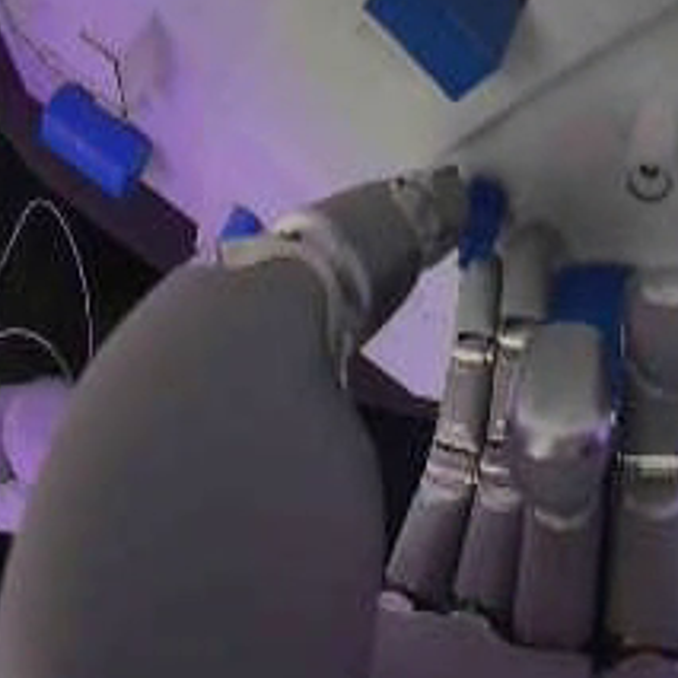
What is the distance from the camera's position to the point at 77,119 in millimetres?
209

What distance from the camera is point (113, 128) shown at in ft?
0.706

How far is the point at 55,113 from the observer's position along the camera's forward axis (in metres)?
0.204

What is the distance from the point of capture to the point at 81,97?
0.209 metres

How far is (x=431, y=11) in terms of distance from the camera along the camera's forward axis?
59 millimetres

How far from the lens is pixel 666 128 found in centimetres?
6.7
